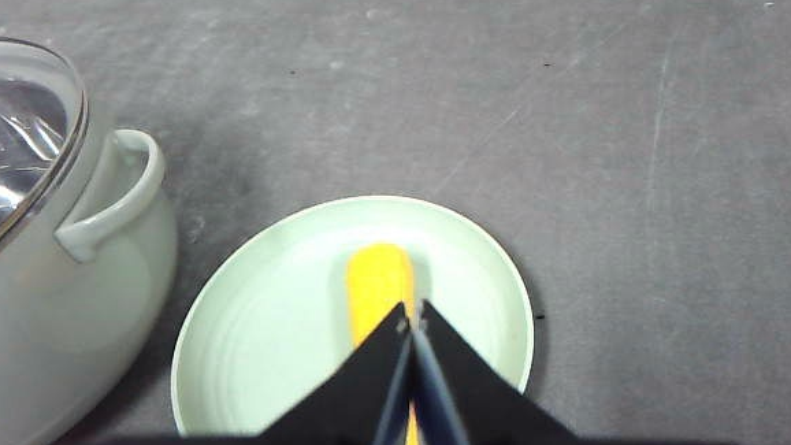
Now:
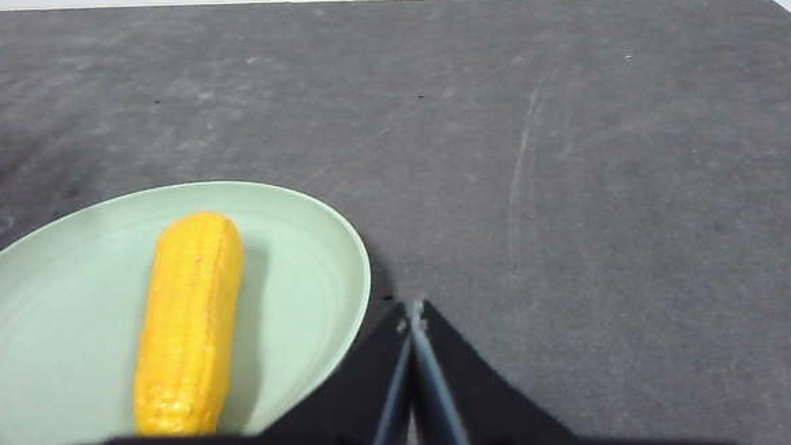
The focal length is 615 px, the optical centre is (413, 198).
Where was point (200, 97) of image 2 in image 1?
[332, 67]
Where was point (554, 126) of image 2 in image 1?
[689, 107]
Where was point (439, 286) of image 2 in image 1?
[586, 307]
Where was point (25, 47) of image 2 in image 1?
out of view
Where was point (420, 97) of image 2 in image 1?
[547, 66]
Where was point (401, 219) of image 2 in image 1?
[543, 226]
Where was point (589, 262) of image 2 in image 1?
[726, 284]
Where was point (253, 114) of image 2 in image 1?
[385, 89]
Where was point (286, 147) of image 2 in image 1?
[423, 133]
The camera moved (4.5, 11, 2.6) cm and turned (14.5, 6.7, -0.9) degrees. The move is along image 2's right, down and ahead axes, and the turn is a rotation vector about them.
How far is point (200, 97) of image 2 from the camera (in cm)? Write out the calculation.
Match in image 1: (332, 67)
Lens distortion: small
Without the rotation = (332, 67) rotated by (-14.5, -6.7, 0.9) degrees = (260, 222)
Disparity in y = 222 - 97 = 125 px
Pixels from centre = 222 - 198 = 24 px
Depth = (focal length * move down - pixels from centre * move ahead) / disparity = (615 * 11 - 24 * 2.6) / 125 = (6765 - 62.4) / 125 = 6702.6 / 125 = 53.6 cm
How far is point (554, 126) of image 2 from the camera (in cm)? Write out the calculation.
Match in image 1: (689, 107)
Lens distortion: small
Without the rotation = (689, 107) rotated by (-14.5, -6.7, 0.9) degrees = (605, 268)
Disparity in y = 268 - 126 = 142 px
Pixels from centre = 268 - 198 = 70 px
Depth = (focal length * move down - pixels from centre * move ahead) / disparity = (615 * 11 - 70 * 2.6) / 142 = (6765 - 182) / 142 = 6583 / 142 = 46.4 cm
